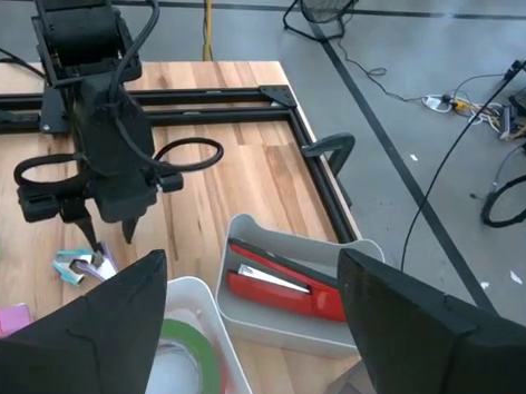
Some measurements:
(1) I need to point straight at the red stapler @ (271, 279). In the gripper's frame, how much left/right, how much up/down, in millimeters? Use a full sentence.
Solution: The sideways and vertical offset from the gripper's axis to the red stapler @ (271, 279) is 49 millimeters to the right and 191 millimeters down.
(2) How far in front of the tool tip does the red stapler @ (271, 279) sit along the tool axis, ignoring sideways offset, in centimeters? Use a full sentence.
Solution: The along-axis distance from the fingertips to the red stapler @ (271, 279) works out to 28.7 centimeters.
